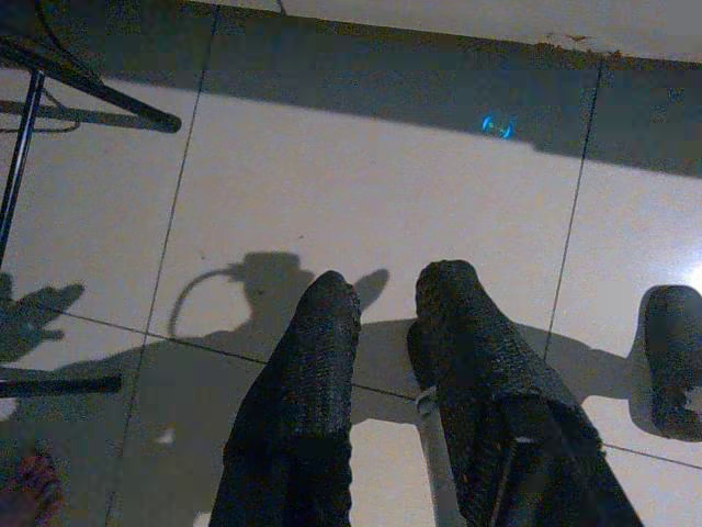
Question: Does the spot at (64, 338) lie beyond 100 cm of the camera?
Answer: No

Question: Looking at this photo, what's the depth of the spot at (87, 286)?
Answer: I'd say 71.7 cm.

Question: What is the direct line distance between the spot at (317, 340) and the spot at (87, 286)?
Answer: I'd say 77.5 cm.

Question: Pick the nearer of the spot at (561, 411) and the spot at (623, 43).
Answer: The spot at (561, 411) is the nearer one.

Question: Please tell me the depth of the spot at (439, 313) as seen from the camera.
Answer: I'd estimate 8.6 cm.

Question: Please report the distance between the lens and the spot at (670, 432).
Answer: 55.4 cm.

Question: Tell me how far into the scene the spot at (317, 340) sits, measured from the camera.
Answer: The camera is 7.5 cm from the spot at (317, 340).

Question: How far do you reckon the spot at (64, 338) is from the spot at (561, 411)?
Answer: Close to 84.1 cm.

